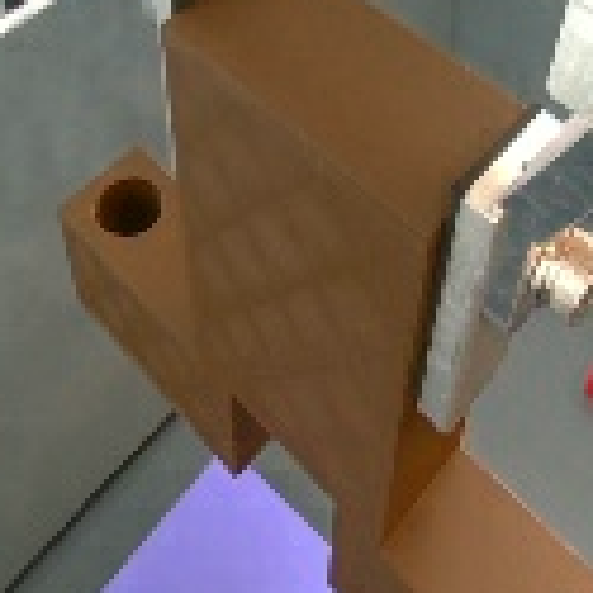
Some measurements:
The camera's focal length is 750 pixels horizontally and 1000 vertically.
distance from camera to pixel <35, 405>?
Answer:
44.3 centimeters
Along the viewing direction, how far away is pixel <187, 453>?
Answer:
48.8 centimeters
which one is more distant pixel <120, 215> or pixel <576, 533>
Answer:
pixel <576, 533>
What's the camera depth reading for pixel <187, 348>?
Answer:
20.4 centimeters
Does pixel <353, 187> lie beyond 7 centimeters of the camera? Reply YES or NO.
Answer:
YES
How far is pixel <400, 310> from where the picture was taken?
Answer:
12.7 centimeters
